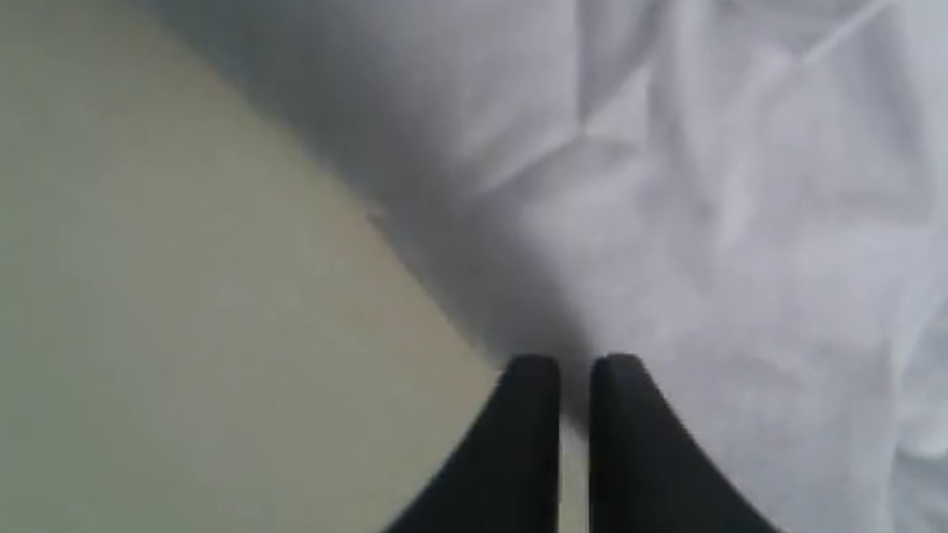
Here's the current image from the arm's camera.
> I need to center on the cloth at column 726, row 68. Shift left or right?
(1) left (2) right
2
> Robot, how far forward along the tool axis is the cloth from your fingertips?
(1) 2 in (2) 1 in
1
